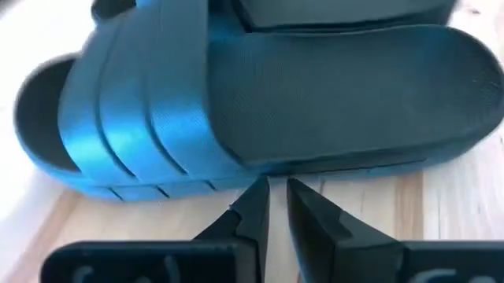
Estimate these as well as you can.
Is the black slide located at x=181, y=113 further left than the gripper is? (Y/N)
Y
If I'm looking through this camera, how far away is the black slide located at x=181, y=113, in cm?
9.9 cm
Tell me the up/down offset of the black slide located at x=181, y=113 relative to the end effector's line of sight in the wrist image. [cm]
up by 3.3 cm
